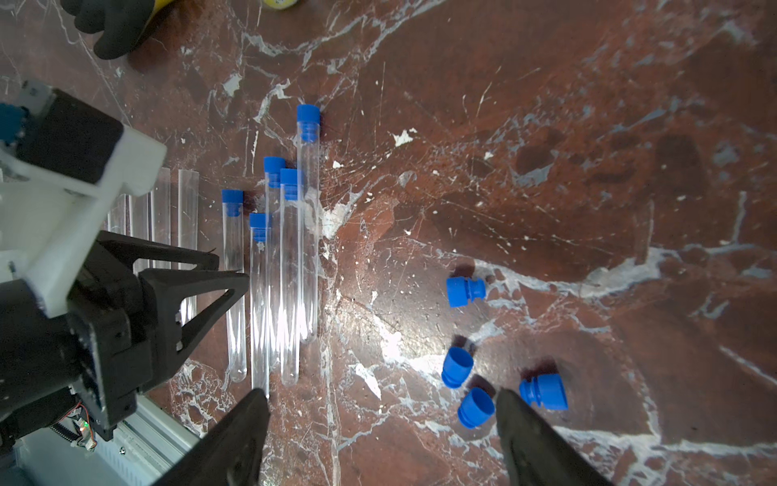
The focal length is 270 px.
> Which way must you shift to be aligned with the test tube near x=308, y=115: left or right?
Left.
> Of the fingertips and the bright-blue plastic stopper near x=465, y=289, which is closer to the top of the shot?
The bright-blue plastic stopper near x=465, y=289.
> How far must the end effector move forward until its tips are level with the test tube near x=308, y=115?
5.3 inches.
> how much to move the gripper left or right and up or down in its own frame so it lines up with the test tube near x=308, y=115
1.9 inches left, 3.1 inches up.
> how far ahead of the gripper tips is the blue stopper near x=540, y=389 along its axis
1.3 inches.
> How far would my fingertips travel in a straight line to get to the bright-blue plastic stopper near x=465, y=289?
3.1 inches.
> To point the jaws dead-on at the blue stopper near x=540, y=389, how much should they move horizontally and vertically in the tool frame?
3.3 inches right, 1.5 inches down.
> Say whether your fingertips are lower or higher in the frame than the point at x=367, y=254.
Lower.
